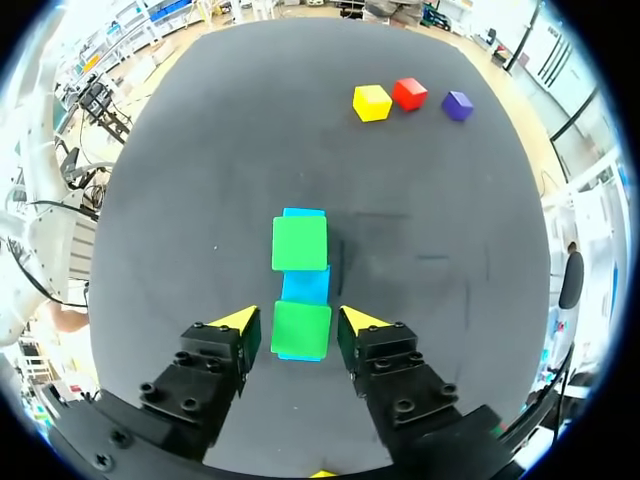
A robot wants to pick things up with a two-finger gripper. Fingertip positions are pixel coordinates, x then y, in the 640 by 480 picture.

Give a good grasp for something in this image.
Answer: [[266, 251], [340, 251]]

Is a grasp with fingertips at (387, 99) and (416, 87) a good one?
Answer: Yes

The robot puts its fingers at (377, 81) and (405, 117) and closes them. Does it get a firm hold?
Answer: No

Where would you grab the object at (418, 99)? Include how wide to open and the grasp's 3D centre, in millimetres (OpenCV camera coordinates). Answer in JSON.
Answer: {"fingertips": [[391, 84], [428, 111]], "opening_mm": 61, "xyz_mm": [129, -171, 202]}

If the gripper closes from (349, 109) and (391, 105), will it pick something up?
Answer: Yes

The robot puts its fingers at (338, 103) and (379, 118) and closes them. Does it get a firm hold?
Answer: No

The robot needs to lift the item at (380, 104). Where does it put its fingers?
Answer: [[345, 114], [396, 105]]

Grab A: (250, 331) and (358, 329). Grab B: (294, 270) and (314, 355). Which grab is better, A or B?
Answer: A

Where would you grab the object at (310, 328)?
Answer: [[266, 318], [344, 323]]

